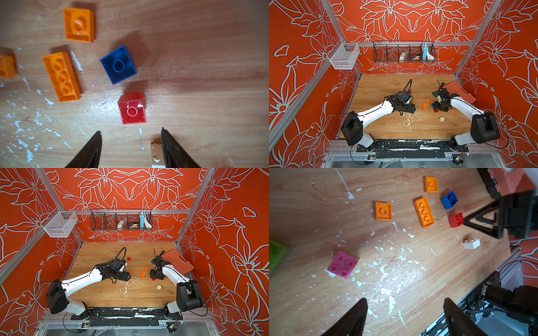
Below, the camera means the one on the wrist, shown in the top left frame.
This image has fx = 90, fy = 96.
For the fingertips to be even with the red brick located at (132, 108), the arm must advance 3.6 cm.
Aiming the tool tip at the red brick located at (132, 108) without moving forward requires 0.0 cm left and 0.2 cm up.
